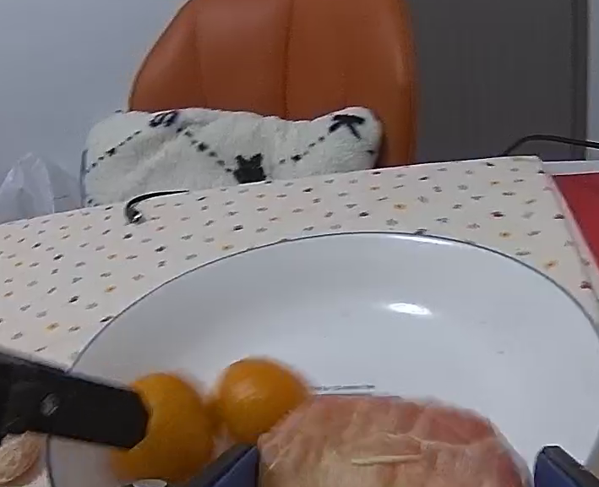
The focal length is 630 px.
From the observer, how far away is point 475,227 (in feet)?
1.276

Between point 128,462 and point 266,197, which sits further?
point 266,197

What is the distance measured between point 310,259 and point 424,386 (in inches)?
3.61

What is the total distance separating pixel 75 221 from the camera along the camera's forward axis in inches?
20.49

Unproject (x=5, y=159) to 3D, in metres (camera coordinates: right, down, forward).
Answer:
(-0.940, -0.279, 1.843)

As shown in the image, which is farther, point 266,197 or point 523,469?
point 266,197

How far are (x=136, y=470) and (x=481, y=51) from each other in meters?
1.633

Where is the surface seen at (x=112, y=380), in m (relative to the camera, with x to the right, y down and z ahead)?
(-0.080, 0.055, 0.254)

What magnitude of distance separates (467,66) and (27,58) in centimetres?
127.1

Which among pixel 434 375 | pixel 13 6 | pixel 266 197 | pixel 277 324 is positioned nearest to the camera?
pixel 434 375

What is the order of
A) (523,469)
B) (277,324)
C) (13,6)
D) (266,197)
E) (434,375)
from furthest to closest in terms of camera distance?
1. (13,6)
2. (266,197)
3. (277,324)
4. (434,375)
5. (523,469)

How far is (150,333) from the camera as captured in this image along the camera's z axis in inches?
11.00

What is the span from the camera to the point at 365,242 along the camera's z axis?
0.308 metres

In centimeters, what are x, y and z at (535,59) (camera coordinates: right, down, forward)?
(63.4, -52.2, 161.0)

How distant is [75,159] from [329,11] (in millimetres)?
1192

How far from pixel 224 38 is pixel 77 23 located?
933 mm

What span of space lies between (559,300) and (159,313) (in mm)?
176

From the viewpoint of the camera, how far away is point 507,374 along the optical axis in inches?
9.20

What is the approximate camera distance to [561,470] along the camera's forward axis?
106mm

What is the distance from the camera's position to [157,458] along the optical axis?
200 millimetres

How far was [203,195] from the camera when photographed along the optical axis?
1.699ft

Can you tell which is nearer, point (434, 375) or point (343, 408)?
point (343, 408)

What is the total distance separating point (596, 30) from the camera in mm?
1481
